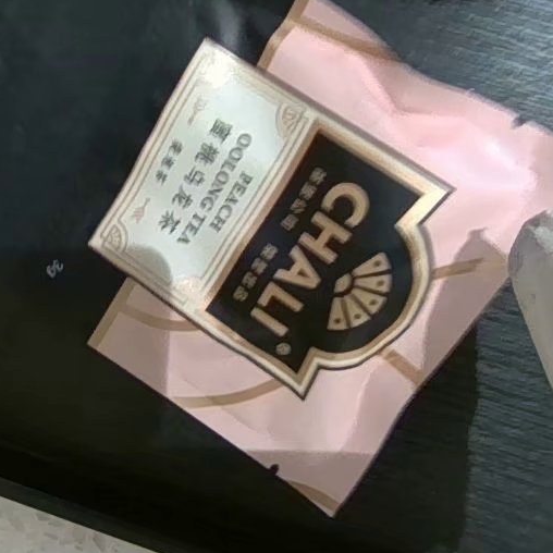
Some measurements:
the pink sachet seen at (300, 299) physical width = 0.076 metres
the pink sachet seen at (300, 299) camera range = 0.146 metres
